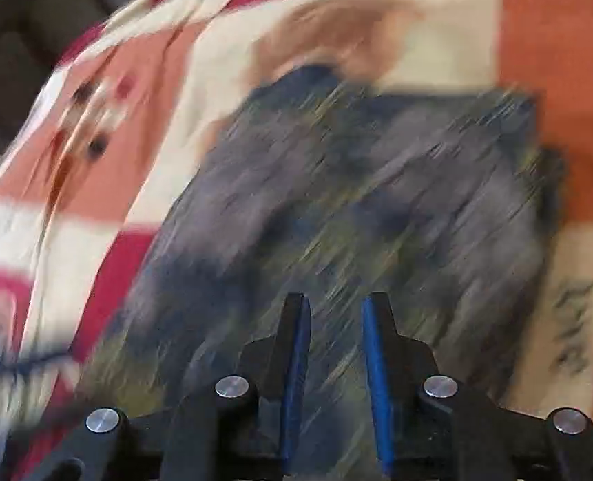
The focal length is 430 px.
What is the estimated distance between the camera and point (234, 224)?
0.241 meters

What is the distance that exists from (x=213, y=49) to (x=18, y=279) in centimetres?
31.0

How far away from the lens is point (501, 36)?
0.854 ft

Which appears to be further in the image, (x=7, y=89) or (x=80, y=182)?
(x=7, y=89)

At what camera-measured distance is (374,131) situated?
25.5 centimetres

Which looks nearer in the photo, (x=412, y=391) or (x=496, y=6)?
(x=412, y=391)

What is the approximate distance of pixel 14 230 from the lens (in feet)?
1.352

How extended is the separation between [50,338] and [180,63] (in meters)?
0.301

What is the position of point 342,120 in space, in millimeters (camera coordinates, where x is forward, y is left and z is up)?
(272, -30, 79)

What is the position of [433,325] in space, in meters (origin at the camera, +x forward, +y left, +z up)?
(0.175, -0.058, -0.038)

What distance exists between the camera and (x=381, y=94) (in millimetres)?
269

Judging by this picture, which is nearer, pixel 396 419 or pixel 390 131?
pixel 396 419

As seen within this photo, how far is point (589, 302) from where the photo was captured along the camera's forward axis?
191 millimetres

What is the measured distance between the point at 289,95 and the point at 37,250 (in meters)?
0.299

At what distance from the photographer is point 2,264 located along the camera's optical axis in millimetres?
389

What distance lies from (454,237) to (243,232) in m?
0.113

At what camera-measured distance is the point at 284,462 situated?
0.226 feet

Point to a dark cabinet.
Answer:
(14, 25)
